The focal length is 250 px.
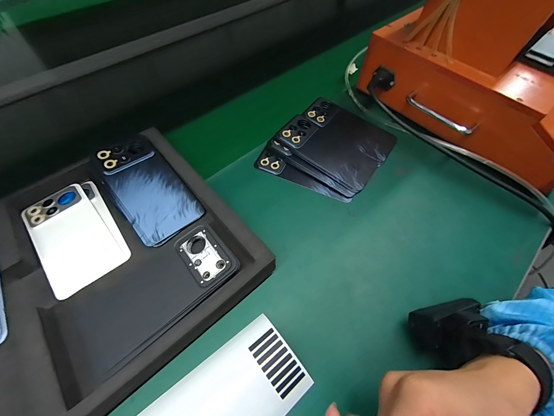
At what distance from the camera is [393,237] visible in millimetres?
335

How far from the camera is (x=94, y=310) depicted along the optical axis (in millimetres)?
257

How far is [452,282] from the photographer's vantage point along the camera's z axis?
30.2 cm

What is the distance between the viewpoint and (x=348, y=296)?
0.294 m

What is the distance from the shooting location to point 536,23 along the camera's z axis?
0.990ft

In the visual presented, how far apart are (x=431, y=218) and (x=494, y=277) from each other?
0.325 feet

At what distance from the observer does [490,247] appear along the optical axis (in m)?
0.340

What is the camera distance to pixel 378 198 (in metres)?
0.367

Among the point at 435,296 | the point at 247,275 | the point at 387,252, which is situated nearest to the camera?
the point at 247,275

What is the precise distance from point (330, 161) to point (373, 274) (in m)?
0.177

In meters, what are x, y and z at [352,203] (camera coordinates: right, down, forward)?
(0.109, -0.006, 0.361)

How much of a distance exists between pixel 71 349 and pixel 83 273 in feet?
0.257

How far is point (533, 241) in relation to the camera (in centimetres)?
34.1

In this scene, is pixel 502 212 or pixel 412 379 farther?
pixel 502 212

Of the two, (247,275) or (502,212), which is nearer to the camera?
(247,275)

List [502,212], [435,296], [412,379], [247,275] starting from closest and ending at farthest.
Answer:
[412,379] < [247,275] < [435,296] < [502,212]

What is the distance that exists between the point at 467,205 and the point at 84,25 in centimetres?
152.6

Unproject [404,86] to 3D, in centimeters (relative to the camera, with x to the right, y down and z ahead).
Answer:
(21.5, -20.3, 42.0)

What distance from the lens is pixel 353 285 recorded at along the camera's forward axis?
0.301 metres

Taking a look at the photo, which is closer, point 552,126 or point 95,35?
point 552,126

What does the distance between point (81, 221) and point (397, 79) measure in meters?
0.518

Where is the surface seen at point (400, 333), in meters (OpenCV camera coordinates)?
(0.133, 0.135, 0.270)

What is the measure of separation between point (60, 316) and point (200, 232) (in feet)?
0.525
